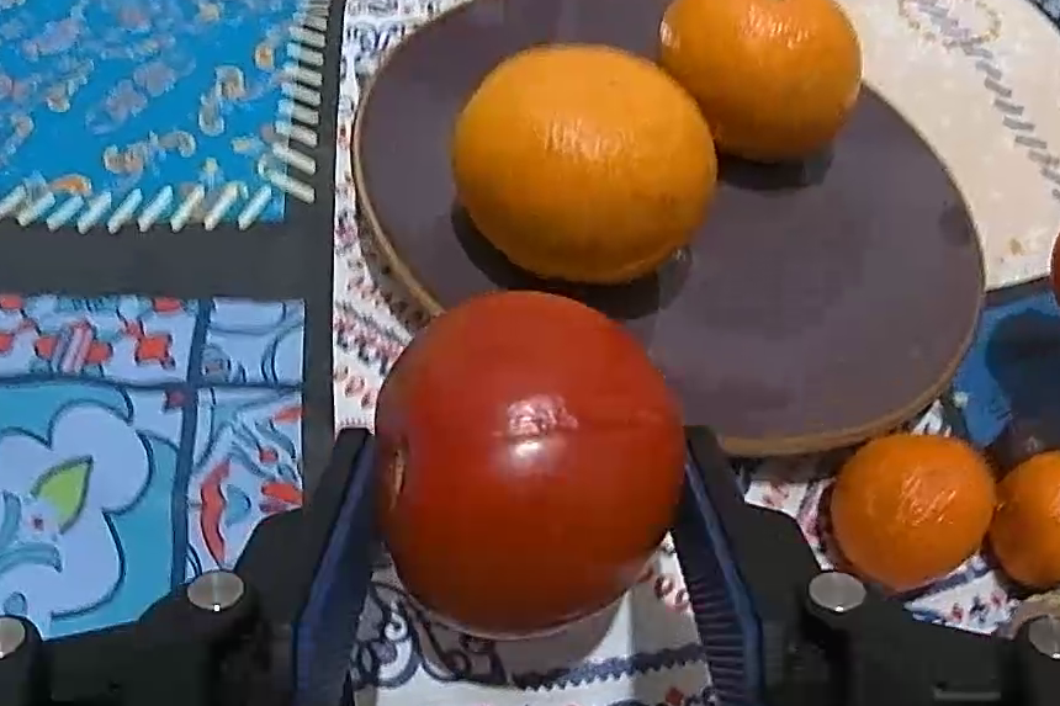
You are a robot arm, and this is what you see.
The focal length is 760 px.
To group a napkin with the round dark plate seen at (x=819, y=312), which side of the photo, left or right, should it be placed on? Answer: right
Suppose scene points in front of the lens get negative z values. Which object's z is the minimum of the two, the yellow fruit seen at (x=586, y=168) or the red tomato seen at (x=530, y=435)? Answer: the yellow fruit
